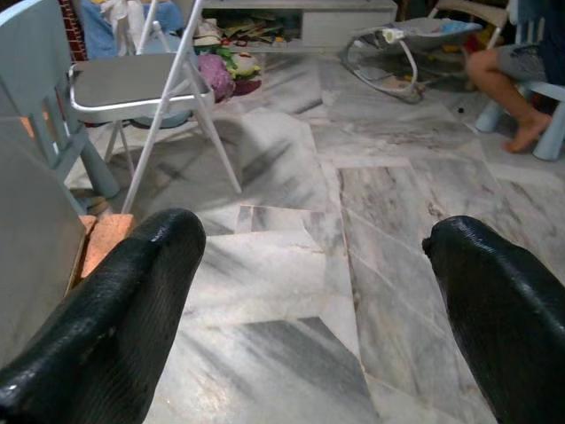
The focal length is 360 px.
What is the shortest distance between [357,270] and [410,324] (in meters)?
0.211

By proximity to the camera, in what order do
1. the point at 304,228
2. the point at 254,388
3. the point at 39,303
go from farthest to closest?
the point at 304,228, the point at 254,388, the point at 39,303

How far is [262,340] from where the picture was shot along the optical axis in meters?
0.920

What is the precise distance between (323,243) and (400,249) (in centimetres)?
24.6

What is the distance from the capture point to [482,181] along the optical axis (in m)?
1.387

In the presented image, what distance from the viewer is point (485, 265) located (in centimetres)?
7.6

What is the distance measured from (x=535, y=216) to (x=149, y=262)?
1.487 metres

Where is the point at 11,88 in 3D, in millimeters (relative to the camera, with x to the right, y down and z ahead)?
(-566, -259, 740)

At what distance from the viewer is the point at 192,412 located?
800 millimetres

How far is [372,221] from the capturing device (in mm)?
1222

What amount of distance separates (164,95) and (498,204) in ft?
3.913

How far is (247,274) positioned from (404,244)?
51.2 centimetres

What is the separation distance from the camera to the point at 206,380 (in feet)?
2.789

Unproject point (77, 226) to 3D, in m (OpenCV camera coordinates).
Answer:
(-0.482, 0.034, 0.837)

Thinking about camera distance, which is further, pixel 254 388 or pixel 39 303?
pixel 254 388

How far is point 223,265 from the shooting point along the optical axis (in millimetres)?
1080

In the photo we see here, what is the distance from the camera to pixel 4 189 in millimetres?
599

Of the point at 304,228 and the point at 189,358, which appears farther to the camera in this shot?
the point at 304,228

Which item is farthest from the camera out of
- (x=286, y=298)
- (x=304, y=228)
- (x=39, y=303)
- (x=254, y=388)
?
(x=304, y=228)

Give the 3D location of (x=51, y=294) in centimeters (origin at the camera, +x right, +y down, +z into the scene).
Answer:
(-45.2, 16.2, 69.5)

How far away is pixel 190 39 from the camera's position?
0.894 meters

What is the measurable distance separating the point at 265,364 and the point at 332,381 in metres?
0.165
